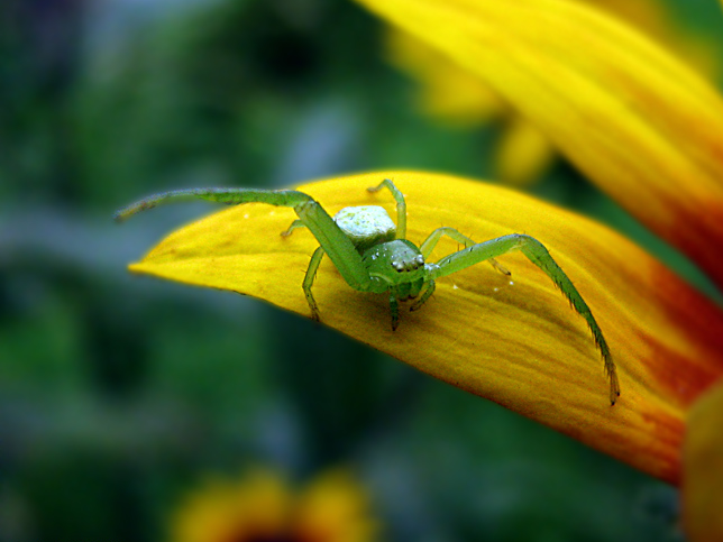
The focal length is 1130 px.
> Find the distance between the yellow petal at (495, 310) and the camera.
around 3.7 centimetres
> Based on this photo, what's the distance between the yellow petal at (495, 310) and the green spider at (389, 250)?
around 0.8 centimetres
